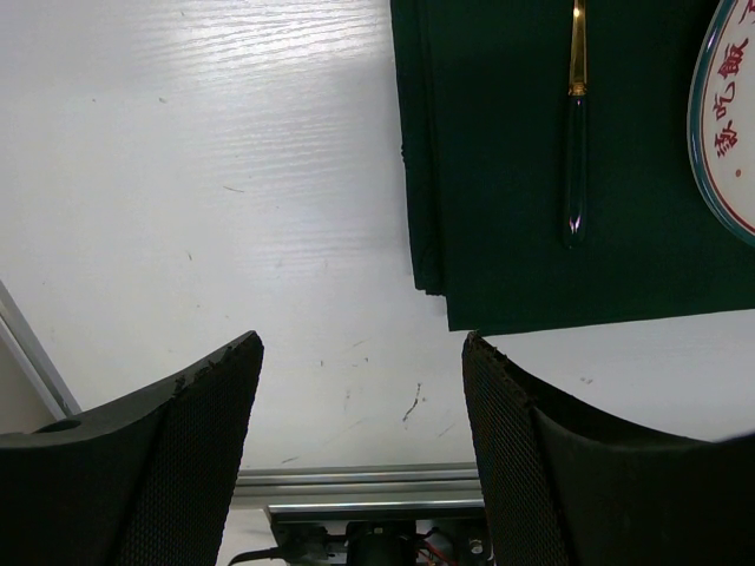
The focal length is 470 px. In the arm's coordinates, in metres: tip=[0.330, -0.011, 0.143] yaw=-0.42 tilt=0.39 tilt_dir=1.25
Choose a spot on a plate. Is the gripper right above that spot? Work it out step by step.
Plate: pixel (734, 118)
Spot straight below the gripper: (378, 207)
Gap right in the picture ≈ 0.169 m
Gap up in the picture ≈ 0.054 m
Picture right, in the arm's axes = (cos(yaw), sin(yaw)) = (cos(-0.42), sin(-0.42)) = (0.913, -0.408)
Picture up, in the arm's axes = (-sin(yaw), cos(yaw)) = (0.408, 0.913)
Move = gap right * picture right + gap up * picture up = 0.169 * (0.913, -0.408) + 0.054 * (0.408, 0.913) = (0.176, -0.020) m
Target = tip + move = (0.330, -0.011) + (0.176, -0.020) = (0.506, -0.031) m
Length of the move = sqrt(0.176^2 + (-0.020)^2) = 0.177 m
Lined up (within 0.02 m)? 0.177 >= 0.02, so no
